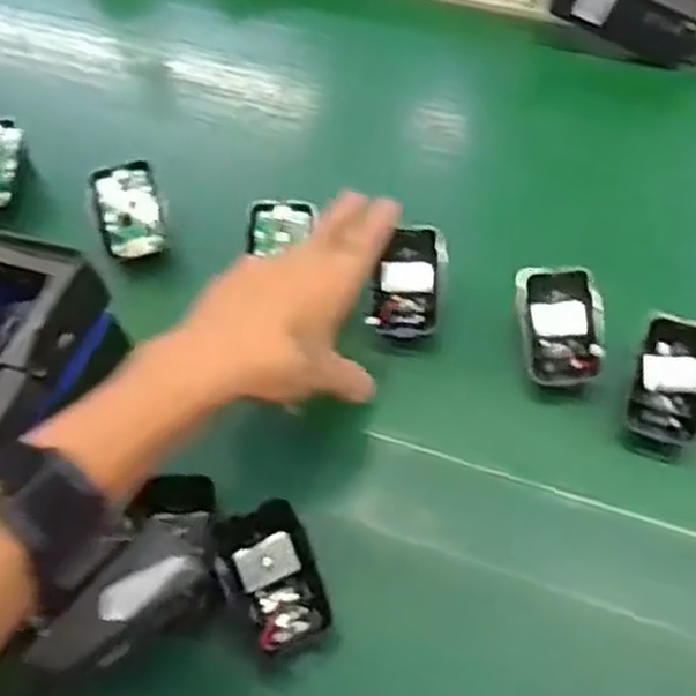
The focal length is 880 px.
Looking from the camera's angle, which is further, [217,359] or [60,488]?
[217,359]

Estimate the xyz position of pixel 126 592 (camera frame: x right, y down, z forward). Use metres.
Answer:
(-0.086, 0.095, 0.373)

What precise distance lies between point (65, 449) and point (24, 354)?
10.3 centimetres

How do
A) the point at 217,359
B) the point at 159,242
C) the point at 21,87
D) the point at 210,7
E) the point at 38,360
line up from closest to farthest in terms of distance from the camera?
the point at 217,359 < the point at 38,360 < the point at 159,242 < the point at 21,87 < the point at 210,7

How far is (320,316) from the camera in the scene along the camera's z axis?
46.0 cm

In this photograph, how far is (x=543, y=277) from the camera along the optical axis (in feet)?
1.69

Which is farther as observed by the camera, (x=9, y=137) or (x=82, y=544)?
(x=9, y=137)

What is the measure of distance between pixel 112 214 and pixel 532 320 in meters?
0.28

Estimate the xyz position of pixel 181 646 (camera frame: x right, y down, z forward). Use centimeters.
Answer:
(-8.2, 14.8, 47.3)

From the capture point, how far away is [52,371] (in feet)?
1.55

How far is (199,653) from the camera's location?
47.6 centimetres

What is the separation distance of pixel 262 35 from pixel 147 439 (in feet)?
2.14

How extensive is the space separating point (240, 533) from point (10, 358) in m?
0.14

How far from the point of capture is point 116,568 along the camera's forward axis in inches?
14.75

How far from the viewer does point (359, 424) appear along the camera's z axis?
53.5 cm

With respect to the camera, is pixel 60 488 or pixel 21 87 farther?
pixel 21 87

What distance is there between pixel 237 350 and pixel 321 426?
0.407 ft

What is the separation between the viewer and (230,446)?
0.50 metres

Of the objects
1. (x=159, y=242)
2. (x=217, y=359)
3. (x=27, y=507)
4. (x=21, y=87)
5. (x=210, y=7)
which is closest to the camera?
(x=27, y=507)

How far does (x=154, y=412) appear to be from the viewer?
0.39 meters

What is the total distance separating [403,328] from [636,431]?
0.15m

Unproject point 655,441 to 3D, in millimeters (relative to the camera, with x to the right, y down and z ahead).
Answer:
(171, 51, 481)

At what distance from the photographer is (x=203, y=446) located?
497 mm
